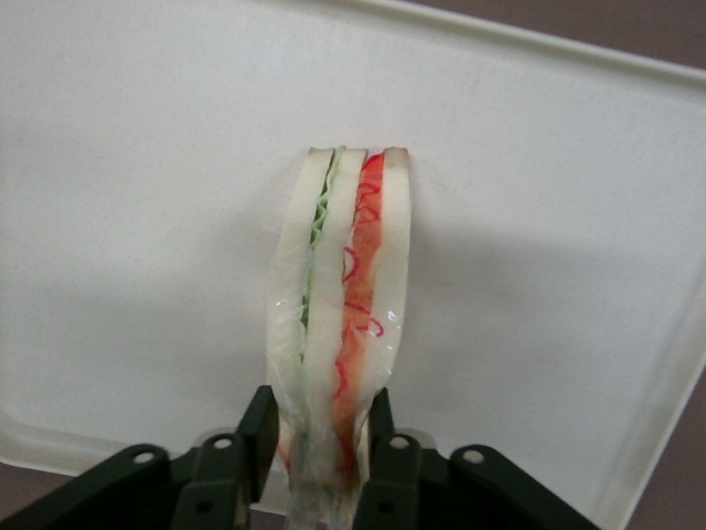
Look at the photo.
How far is the point at (x=128, y=162) from where the picture was taken?
(A) 0.20 meters
(B) 0.14 meters
Answer: (A) 0.20 meters
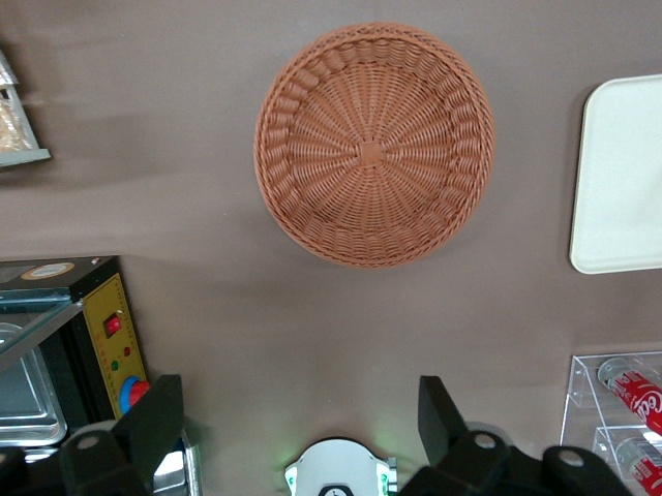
How far is the point at (x=622, y=200) from where the picture was taken?
(A) 0.56 meters
(B) 0.27 meters
(C) 0.13 meters
Answer: (A) 0.56 meters
